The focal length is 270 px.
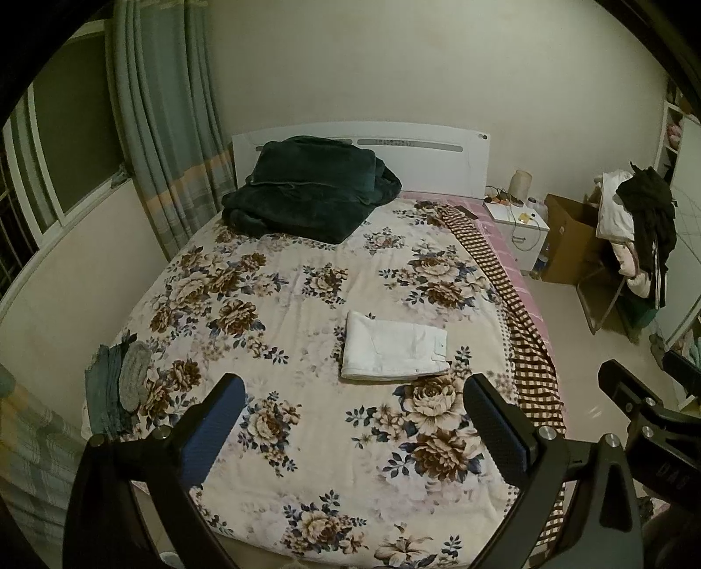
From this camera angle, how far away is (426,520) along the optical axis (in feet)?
1.555

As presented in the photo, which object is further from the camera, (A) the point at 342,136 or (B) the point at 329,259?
(A) the point at 342,136

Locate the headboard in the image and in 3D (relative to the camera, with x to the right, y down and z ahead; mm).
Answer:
[420,149], at (420, -957, 1497)

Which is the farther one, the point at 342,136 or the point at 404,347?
the point at 342,136

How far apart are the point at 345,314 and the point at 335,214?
21.83 inches

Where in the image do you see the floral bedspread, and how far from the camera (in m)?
[280,307], 0.949 m

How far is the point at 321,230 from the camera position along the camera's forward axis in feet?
3.978

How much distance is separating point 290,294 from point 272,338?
20.4cm

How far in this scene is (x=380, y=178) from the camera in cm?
150.9

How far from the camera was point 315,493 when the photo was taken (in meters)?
0.536

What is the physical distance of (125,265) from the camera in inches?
41.84

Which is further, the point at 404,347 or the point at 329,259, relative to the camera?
the point at 329,259

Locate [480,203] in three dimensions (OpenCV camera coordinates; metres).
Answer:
(0.837, -0.636, 1.587)

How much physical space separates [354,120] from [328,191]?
2.138 feet

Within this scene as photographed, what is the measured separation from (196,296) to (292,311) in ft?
1.458

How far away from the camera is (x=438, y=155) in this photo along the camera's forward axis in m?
1.505

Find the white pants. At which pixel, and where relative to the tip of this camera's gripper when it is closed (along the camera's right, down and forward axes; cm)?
(394, 352), offset (11.5, 11.9, 63.9)

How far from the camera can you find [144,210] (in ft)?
3.647

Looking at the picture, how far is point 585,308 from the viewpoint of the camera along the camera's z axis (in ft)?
4.970

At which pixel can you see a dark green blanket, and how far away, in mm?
(306,192), 1266 mm

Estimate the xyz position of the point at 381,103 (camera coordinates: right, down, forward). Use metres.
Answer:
(0.167, -1.234, 1.377)
